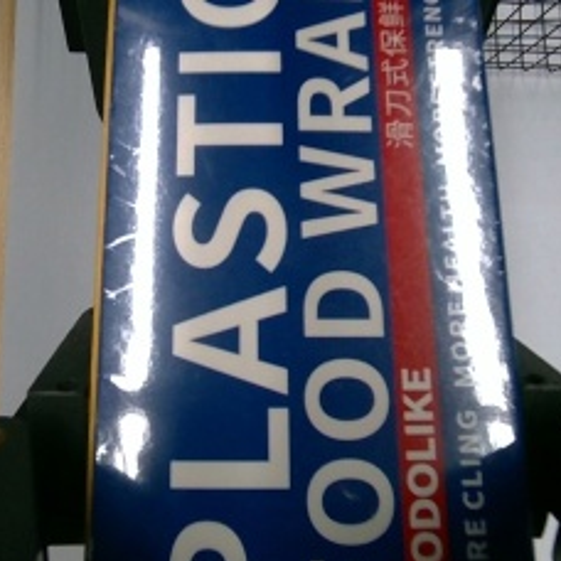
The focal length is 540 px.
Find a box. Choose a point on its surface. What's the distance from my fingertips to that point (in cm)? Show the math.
Where the fingertips would meet: pixel (272, 326), depth ≈ 11.2 cm
Box: pixel (308, 449), depth ≈ 5.6 cm
Ahead = object depth - fingertip depth = 5.6 - 11.2 = -5.6 cm
Right of the fingertips ≈ -0.1 cm
Down from the fingertips ≈ 0.9 cm
Total distance = √(ahead² + right² + down²) = √((-5.6)² + (-0.1)² + 0.9²) = 5.7 cm
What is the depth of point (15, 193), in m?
0.257
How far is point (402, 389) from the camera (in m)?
0.057
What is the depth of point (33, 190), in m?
0.257
